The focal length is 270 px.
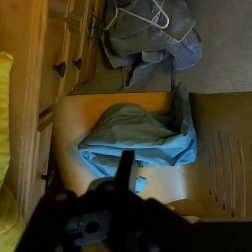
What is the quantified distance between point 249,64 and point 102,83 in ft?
2.060

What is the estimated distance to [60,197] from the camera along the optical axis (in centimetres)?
10.9

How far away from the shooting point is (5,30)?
0.397 meters

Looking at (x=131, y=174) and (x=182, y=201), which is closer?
(x=131, y=174)

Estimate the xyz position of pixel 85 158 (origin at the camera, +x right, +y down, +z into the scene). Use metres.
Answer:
(-0.103, 0.084, 0.723)

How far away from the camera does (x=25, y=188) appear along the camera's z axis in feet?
1.552

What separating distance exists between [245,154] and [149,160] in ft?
0.891

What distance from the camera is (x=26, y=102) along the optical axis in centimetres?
42.5

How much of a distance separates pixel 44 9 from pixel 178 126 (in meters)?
0.440

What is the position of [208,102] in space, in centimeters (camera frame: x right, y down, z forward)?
(19.1, -5.3, 61.0)

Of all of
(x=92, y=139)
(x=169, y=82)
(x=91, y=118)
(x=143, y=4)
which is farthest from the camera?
(x=169, y=82)

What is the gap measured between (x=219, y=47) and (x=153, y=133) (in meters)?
0.619

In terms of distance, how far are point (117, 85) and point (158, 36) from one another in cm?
29.4

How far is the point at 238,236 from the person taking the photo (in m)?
0.085

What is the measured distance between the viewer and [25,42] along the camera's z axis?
40.1 cm

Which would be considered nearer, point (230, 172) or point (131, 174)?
point (131, 174)

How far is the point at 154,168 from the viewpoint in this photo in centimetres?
79.7

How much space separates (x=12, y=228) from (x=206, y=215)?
0.536 m

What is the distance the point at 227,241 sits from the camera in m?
0.080

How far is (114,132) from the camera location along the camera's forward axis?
26.91 inches

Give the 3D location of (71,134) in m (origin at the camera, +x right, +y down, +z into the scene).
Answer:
(-0.156, 0.025, 0.808)

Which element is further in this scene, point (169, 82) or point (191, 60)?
point (169, 82)

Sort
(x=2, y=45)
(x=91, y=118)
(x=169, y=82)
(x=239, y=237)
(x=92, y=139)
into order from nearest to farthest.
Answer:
(x=239, y=237) → (x=2, y=45) → (x=92, y=139) → (x=91, y=118) → (x=169, y=82)
